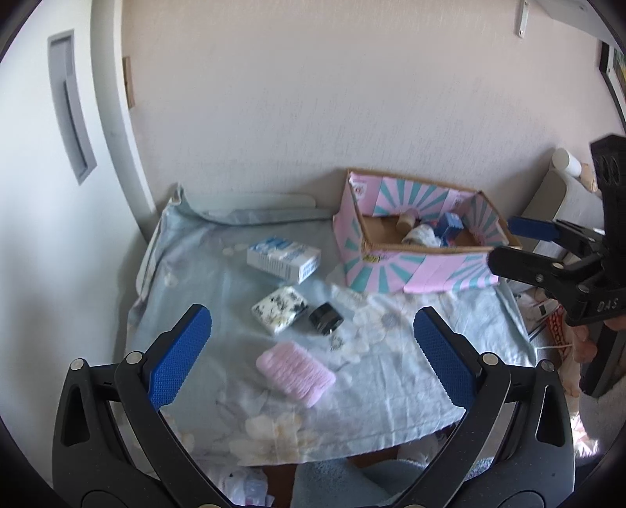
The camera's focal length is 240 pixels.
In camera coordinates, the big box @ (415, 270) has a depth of 31.9 centimeters.
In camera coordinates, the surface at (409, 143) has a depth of 35.2 centimeters.
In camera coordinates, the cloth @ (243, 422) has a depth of 22.4 centimeters.
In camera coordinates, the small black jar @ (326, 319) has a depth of 30.6 centimeters.
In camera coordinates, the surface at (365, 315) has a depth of 34.0 centimeters.
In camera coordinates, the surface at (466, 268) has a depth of 33.1 centimeters.
